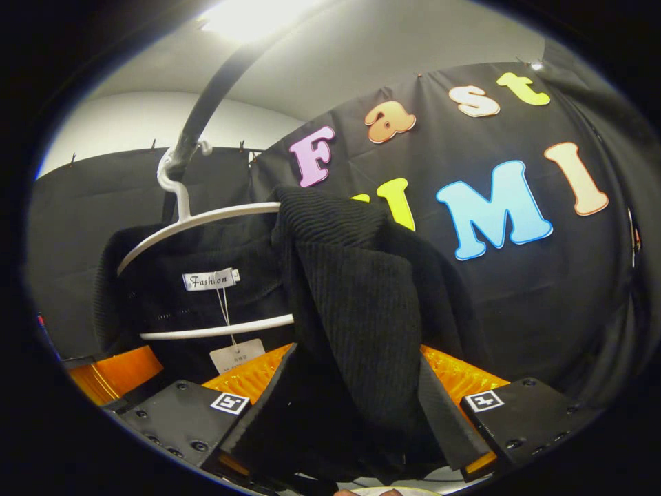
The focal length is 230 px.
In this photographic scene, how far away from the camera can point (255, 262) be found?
0.169m

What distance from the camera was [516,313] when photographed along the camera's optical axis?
498mm

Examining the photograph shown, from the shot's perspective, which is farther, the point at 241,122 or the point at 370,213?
the point at 241,122

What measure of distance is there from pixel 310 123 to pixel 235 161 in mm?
551

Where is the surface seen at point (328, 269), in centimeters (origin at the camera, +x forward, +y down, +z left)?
(12.1, 1.3, 0.1)

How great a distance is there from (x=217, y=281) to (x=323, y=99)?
2.731 meters

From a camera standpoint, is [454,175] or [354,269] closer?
[354,269]

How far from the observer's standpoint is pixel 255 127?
6.798 feet

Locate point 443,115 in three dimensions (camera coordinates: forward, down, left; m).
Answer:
(0.646, -0.613, -0.432)

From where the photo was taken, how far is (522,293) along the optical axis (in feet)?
1.617

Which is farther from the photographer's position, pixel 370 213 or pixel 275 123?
pixel 275 123

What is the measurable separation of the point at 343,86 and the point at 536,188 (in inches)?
90.36

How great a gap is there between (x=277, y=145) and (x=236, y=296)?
1.302 meters

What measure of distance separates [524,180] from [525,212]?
12.6 centimetres

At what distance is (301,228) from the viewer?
130mm

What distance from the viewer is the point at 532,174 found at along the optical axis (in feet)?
1.498

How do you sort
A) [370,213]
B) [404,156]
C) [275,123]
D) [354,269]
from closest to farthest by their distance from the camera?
[354,269] → [370,213] → [404,156] → [275,123]

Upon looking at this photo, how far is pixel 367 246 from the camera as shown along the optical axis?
12.9 centimetres

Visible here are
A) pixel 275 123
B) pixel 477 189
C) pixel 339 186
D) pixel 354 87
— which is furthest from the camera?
pixel 275 123

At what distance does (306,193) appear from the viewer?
0.490 feet

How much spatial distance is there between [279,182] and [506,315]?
127.1cm

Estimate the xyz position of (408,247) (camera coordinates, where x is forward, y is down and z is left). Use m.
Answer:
(0.147, 0.000, -0.054)

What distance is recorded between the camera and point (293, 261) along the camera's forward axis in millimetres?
133
